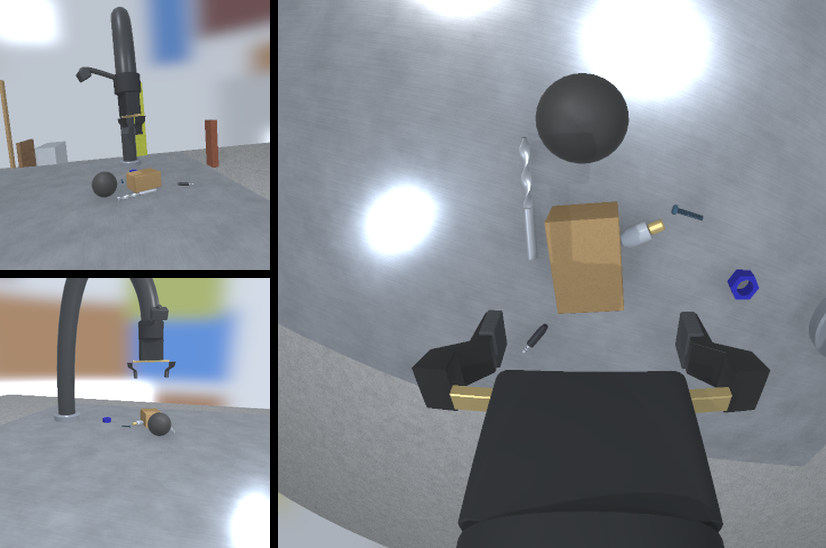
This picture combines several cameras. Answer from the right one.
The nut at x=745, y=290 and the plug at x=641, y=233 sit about 12.3cm from each other.
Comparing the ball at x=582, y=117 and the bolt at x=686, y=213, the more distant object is the bolt.
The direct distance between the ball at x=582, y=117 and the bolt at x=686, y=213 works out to 13.2cm.
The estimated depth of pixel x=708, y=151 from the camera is 27.6cm.
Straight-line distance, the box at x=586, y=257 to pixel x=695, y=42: 19.5cm.
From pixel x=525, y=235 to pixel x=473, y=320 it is 11.4cm.
